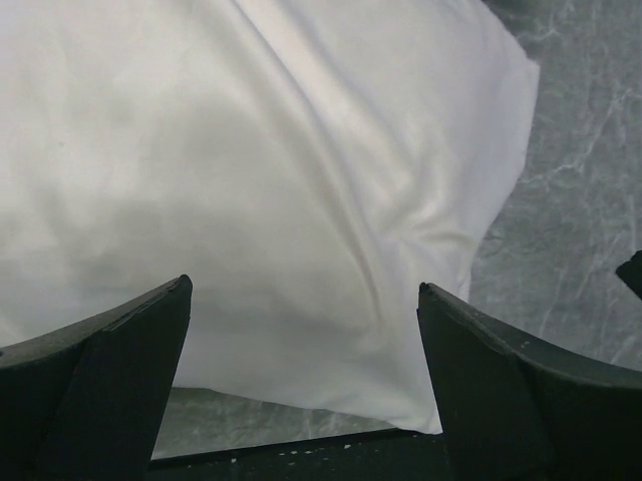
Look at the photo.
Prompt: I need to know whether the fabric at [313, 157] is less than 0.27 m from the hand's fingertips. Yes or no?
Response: Yes

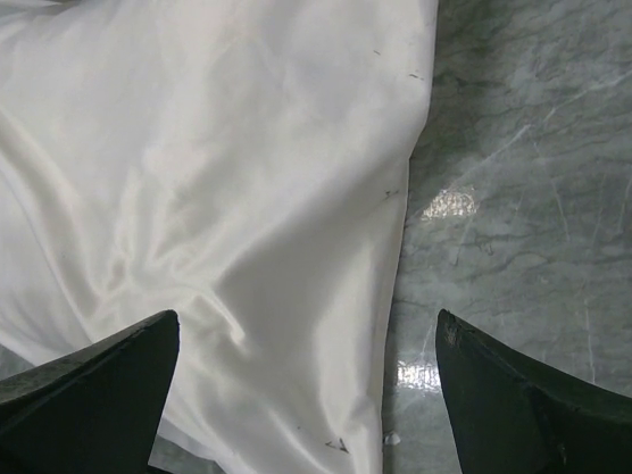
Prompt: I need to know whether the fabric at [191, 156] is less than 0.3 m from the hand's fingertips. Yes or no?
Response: Yes

